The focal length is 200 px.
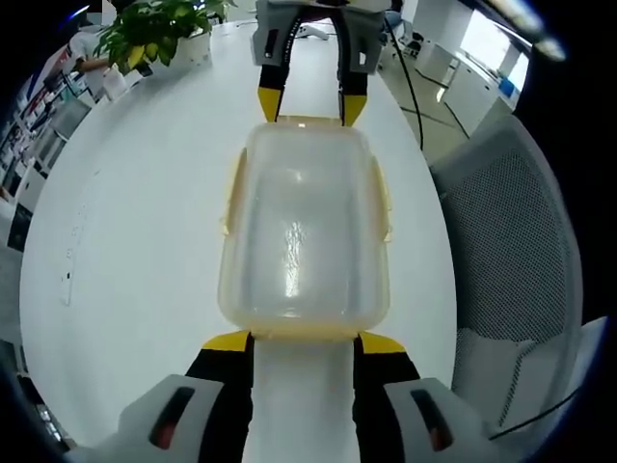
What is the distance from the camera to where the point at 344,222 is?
0.181 m

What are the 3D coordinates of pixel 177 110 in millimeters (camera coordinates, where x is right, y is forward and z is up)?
(-250, 281, 250)

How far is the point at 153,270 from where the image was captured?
18.1cm

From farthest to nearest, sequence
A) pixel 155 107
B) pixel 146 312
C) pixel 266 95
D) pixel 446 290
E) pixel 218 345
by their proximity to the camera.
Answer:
pixel 155 107 > pixel 446 290 > pixel 146 312 > pixel 266 95 > pixel 218 345

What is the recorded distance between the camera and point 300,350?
167mm

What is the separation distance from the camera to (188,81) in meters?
0.330

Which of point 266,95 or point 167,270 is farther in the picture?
point 167,270

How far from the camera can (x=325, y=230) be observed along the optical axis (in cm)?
17.9

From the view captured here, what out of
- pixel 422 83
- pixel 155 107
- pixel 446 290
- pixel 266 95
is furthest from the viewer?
pixel 422 83

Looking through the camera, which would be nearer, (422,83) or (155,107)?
(155,107)

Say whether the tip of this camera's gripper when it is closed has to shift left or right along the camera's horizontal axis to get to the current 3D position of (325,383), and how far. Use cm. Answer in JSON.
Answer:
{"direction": "right", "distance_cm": 2.1}

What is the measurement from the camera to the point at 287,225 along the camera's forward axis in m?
0.179

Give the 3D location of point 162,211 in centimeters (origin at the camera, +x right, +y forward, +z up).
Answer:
(-17.7, 20.6, 3.3)

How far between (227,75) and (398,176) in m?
0.428

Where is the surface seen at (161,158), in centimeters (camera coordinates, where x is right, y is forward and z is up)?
(-22.0, 23.6, 12.2)

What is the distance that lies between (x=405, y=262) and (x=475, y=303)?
0.132 meters

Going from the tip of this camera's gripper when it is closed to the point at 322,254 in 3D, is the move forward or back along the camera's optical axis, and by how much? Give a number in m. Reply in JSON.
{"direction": "forward", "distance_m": 0.049}

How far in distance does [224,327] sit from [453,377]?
0.283 metres

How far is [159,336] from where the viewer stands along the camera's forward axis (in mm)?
157

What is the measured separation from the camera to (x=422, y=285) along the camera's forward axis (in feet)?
0.635

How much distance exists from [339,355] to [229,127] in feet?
1.062

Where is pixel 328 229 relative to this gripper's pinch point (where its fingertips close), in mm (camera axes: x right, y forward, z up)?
(22, 55, 59)

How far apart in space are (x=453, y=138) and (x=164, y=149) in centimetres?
233.9

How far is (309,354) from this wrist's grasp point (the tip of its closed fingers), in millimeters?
69

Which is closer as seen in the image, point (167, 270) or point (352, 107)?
point (352, 107)

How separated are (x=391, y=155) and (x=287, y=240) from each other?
0.199 meters

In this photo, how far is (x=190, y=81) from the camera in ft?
1.080
